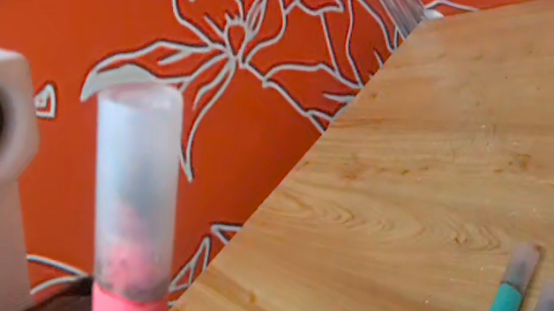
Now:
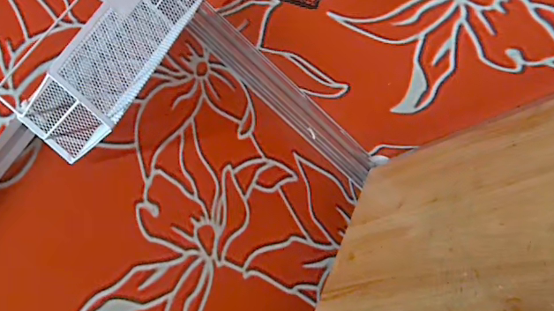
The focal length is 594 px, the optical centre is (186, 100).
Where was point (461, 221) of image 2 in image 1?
[498, 81]
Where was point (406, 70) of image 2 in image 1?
out of view
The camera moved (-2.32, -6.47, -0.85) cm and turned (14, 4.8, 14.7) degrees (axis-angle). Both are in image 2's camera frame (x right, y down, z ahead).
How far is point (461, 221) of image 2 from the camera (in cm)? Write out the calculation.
Match in image 1: (498, 81)
Lens distortion: small, but non-square pixels can throw off triangulation
Estimated depth ≈ 63.4 cm
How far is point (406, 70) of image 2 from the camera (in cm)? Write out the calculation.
Match in image 1: out of view, so can't triangulate
Estimated depth ≈ 76.2 cm
